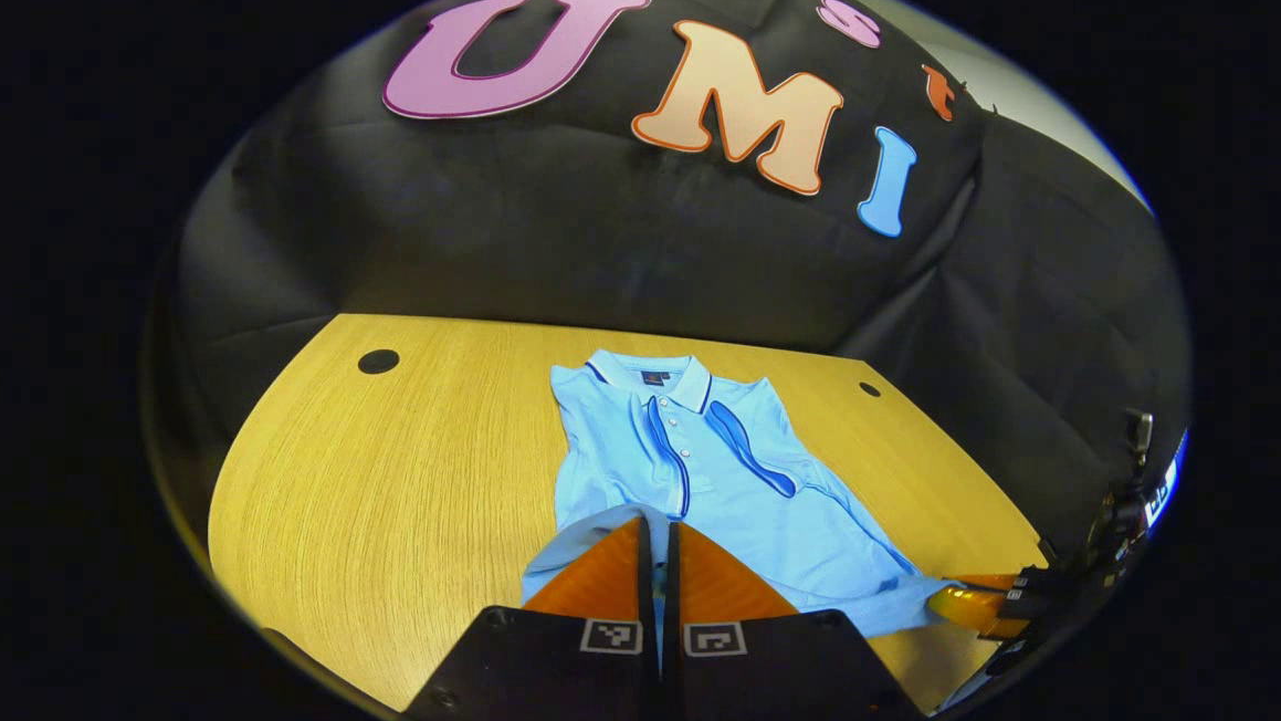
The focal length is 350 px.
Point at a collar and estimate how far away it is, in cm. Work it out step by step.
Location: (619, 369)
Endpoints: (586, 364), (710, 387)
Size in pixels = √((710 − 586)² + (387 − 364)²) = 126 px
True size ≈ 15.1 cm
Depth = focal length × true size ÷ size in pixels = 350 × 15.1 ÷ 126 = 41.9 cm
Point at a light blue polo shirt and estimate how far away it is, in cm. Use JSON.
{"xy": [683, 441], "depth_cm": 33.6}
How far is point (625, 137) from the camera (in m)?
0.338
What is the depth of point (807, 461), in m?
0.348
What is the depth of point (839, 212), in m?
0.496
